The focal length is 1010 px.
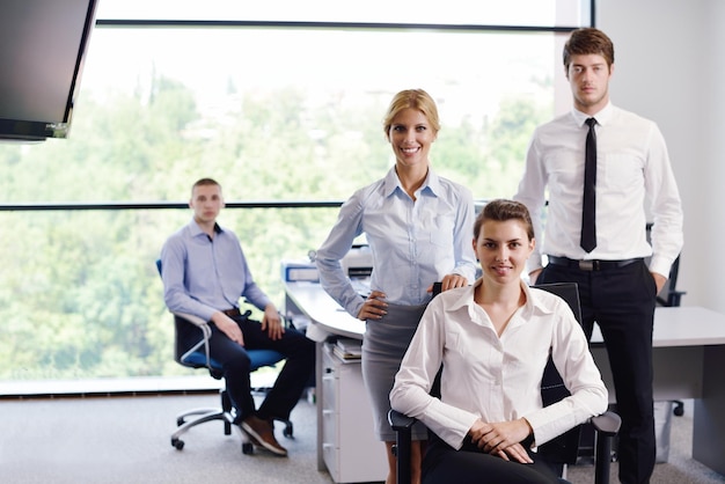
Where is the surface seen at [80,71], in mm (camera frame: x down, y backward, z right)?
(-420, -2488, -694)

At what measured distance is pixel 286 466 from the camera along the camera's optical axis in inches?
177

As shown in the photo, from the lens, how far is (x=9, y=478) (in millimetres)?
4336

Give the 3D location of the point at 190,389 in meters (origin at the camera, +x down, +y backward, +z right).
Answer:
(0.85, -5.85, -0.99)

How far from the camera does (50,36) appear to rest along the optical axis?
2.31 meters

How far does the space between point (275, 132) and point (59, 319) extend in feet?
5.46

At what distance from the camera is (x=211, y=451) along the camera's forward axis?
473cm

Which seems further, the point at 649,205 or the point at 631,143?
the point at 649,205

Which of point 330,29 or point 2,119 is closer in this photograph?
point 2,119

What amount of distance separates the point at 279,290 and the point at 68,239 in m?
1.26

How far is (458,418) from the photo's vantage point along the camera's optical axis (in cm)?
270

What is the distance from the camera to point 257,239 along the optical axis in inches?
237

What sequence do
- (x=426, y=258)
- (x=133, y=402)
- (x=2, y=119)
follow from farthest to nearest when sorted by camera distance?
(x=133, y=402) > (x=426, y=258) > (x=2, y=119)

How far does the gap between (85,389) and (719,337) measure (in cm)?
357

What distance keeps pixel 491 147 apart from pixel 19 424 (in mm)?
3152

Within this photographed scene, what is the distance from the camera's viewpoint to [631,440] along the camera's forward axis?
354 centimetres

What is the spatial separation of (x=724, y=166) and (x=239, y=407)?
3.17 meters

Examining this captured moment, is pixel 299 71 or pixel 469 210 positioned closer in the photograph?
pixel 469 210

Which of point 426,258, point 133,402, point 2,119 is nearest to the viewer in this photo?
point 2,119

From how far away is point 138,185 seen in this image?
588 centimetres

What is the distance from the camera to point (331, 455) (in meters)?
4.20

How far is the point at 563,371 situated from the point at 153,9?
384 cm

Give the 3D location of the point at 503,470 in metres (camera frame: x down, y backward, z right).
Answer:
(0.58, -2.57, 0.36)
